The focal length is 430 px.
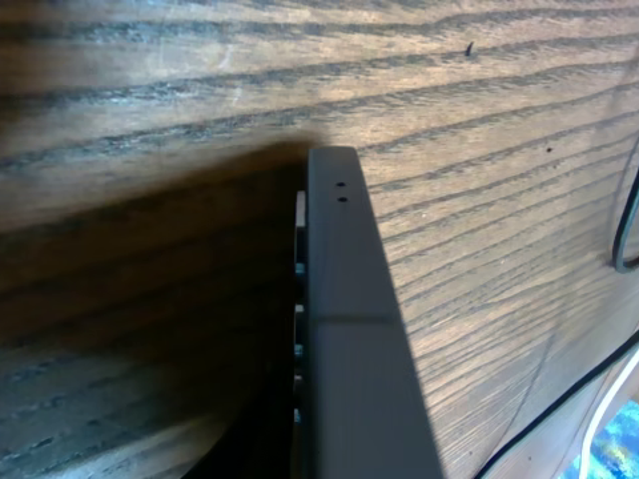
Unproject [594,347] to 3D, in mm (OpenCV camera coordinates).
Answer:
(207, 82, 323)

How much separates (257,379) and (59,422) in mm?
38

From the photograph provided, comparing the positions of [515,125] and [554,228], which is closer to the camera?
[515,125]

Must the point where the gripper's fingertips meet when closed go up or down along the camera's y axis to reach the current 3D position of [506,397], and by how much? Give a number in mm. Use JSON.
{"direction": "down", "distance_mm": 50}

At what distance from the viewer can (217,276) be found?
2.97 inches

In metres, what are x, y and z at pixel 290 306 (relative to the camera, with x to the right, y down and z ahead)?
(-0.006, 0.014, 0.090)

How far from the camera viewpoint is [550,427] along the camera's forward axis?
0.368m

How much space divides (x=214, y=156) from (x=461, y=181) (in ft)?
0.223

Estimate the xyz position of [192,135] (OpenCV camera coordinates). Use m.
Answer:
(-0.018, -0.015, 0.062)

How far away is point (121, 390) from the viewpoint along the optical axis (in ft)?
0.241

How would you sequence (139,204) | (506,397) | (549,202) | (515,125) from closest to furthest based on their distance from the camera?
(139,204)
(515,125)
(549,202)
(506,397)

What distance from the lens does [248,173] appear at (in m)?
0.070

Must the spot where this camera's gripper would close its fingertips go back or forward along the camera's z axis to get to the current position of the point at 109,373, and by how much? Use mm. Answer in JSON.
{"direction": "back", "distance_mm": 25}

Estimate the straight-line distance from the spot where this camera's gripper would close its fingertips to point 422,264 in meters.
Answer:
0.044

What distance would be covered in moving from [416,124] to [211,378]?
66mm

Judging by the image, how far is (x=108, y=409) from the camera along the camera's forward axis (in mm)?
73

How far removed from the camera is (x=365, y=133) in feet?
0.269

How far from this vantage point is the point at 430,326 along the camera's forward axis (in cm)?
13.5

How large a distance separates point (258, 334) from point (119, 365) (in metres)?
0.027

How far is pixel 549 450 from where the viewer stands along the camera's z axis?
0.422 meters

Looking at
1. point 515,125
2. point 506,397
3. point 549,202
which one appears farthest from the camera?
point 506,397

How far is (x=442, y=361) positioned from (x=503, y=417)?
125mm

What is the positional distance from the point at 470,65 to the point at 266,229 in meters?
0.057

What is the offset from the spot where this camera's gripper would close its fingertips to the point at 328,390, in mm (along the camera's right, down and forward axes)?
(2, -21, -57)

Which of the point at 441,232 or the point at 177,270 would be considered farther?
the point at 441,232

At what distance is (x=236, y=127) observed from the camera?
6.5 cm

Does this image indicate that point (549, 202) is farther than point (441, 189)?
Yes
